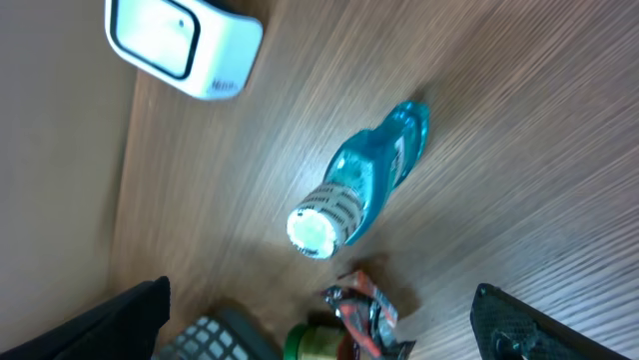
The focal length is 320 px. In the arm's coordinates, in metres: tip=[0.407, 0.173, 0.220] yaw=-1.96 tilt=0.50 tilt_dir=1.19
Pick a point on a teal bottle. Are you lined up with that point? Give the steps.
Teal bottle: pixel (375, 158)
Where the gripper would land: (445, 123)
Gap right in the picture ≈ -0.019 m
Gap up in the picture ≈ 0.006 m, after correcting for the viewing angle (in raw pixels, the point is below the landing spot)
Picture right, in the arm's axes = (cos(yaw), sin(yaw)) = (cos(-1.96), sin(-1.96)) = (-0.379, -0.925)
Picture up, in the arm's axes = (-sin(yaw), cos(yaw)) = (0.925, -0.379)
Move = gap right × picture right + gap up × picture up = -0.019 × (-0.379, -0.925) + 0.006 × (0.925, -0.379) = (0.013, 0.015) m
Target = tip + move = (0.407, 0.173) + (0.013, 0.015) = (0.420, 0.188) m
Length of the move = √(0.013² + 0.015²) = 0.01985 m
Lined up (within 0.02 m)? 0.01985 < 0.02, so yes
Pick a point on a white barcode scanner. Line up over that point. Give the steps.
White barcode scanner: pixel (187, 40)
Where the gripper would land: (445, 123)
Gap right in the picture ≈ -0.224 m
Gap up in the picture ≈ 0.064 m
Picture right, in the arm's axes = (cos(yaw), sin(yaw)) = (cos(-1.96), sin(-1.96)) = (-0.379, -0.925)
Picture up, in the arm's axes = (-sin(yaw), cos(yaw)) = (0.925, -0.379)
Move = gap right × picture right + gap up × picture up = -0.224 × (-0.379, -0.925) + 0.064 × (0.925, -0.379) = (0.144, 0.183) m
Target = tip + move = (0.407, 0.173) + (0.144, 0.183) = (0.551, 0.356) m
Length of the move = √(0.144² + 0.183²) = 0.233 m
Lined up before moving (within 0.02 m)? 0.233 ≥ 0.02, so no
